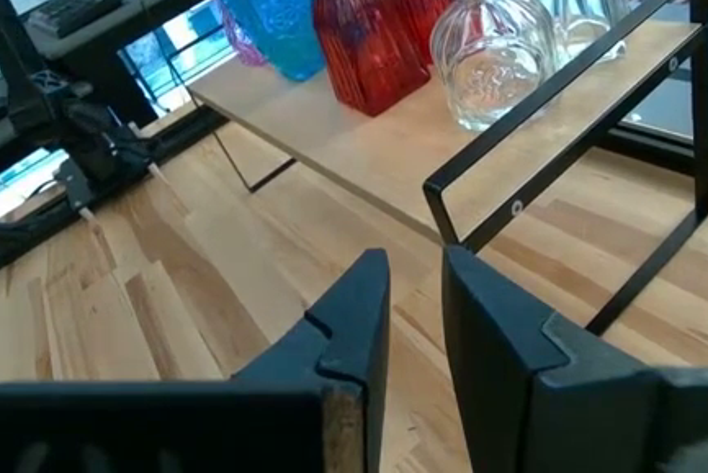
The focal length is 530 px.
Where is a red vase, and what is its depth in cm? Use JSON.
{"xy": [376, 64], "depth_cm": 33.8}
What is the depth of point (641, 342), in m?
0.321
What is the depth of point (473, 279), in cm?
8.8
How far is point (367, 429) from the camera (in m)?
0.064
